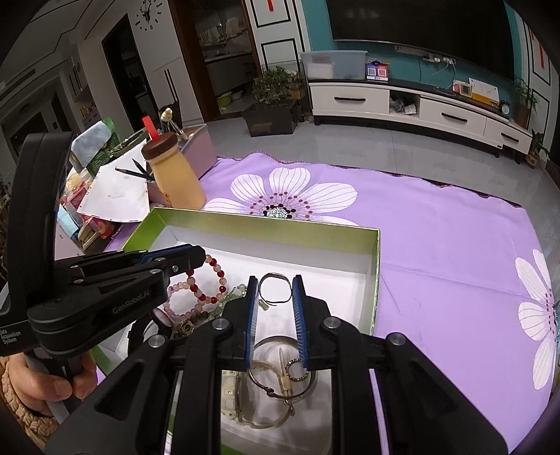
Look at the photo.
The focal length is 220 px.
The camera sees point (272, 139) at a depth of 157.9 centimetres.
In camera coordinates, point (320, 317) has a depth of 8.5 centimetres.
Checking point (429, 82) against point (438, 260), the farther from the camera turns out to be point (429, 82).
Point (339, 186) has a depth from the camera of 33.4 centimetres.
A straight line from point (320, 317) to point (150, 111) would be 431.7 centimetres long.
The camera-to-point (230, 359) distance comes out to 6.6 centimetres.
